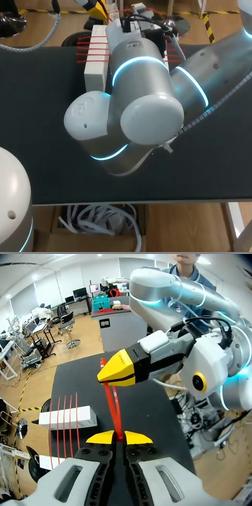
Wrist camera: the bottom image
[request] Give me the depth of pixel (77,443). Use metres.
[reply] Maybe 0.430 metres.
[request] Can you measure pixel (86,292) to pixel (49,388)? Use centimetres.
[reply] I get 364.4 centimetres.
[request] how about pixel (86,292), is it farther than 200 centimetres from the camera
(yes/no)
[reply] yes
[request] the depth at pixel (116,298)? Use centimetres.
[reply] 213.8 centimetres or so.
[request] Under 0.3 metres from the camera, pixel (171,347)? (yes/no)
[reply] yes
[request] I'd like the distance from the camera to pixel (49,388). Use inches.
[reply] Close to 63.3 inches.
